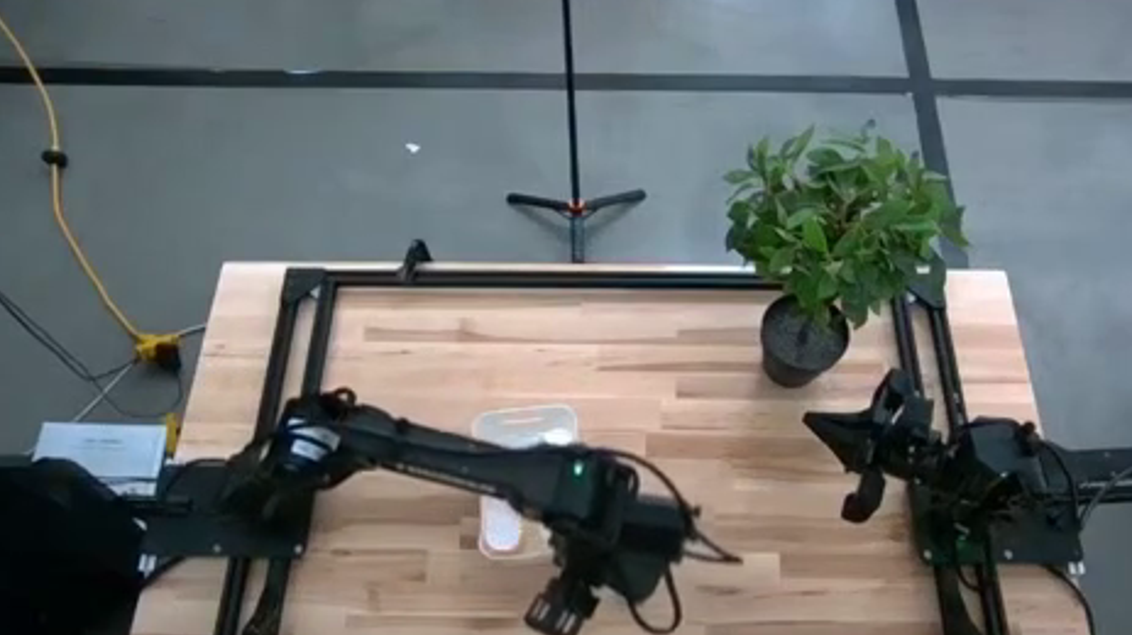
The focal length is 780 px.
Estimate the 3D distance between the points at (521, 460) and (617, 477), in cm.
9.7
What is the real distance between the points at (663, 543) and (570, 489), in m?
0.111
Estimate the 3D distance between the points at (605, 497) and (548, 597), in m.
0.145
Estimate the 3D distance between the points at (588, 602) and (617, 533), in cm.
13.3
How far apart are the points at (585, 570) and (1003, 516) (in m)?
0.508
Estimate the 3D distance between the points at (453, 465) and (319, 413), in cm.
14.6
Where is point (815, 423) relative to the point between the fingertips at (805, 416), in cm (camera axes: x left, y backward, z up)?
-0.8, 1.1, -0.8
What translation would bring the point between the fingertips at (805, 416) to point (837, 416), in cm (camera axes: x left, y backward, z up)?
-3.4, 0.9, 0.0
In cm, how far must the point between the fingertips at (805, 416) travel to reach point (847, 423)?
4.7
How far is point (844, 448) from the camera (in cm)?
89.8
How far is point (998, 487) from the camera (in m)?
0.872
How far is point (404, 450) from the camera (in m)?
0.666
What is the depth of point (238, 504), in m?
0.888
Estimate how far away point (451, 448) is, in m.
0.674
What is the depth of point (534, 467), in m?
0.677
